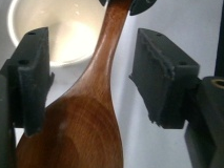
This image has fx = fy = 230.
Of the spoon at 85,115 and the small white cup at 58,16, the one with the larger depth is the small white cup.
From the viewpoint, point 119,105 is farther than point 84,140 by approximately 0.106m.
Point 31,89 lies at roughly 0.076m from the camera.
